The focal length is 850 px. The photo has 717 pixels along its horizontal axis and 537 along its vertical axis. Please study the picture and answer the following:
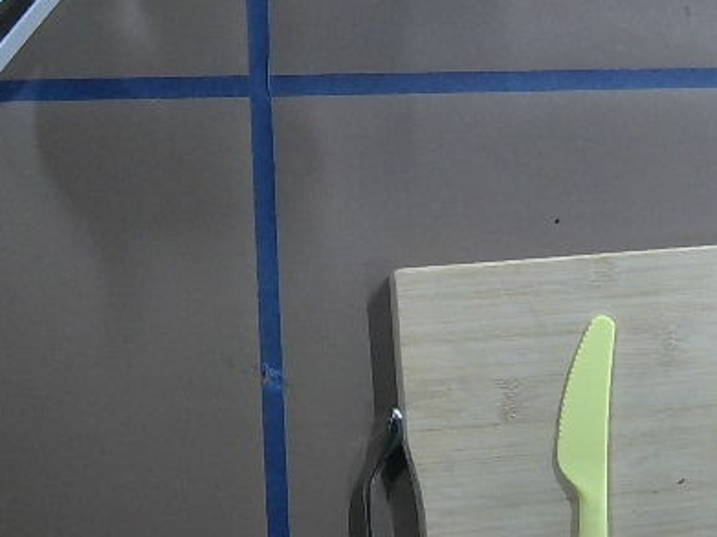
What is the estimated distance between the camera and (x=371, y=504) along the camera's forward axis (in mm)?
378

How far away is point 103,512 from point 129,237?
0.12m

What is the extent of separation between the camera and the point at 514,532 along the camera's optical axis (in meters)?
0.37

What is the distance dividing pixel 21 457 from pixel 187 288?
0.10 metres

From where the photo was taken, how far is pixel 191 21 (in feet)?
1.31

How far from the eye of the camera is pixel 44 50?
0.40m

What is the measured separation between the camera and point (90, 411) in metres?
0.38

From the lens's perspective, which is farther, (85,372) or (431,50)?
(431,50)

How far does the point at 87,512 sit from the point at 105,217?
0.429ft

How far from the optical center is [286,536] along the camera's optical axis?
37.5 cm

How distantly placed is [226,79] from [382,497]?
0.666ft

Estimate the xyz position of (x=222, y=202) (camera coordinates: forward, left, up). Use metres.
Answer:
(0.391, 0.061, 0.030)

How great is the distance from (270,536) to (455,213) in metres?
0.17

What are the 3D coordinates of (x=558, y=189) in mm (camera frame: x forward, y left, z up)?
(401, -94, 37)

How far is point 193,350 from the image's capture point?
1.255ft

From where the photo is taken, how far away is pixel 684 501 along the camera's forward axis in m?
0.38

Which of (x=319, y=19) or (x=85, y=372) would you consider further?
(x=319, y=19)

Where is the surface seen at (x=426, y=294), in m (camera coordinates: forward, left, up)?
(0.382, -0.030, -0.012)

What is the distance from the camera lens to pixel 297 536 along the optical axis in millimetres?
375

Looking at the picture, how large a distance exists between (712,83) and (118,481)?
0.33 m

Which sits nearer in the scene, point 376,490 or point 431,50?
point 376,490
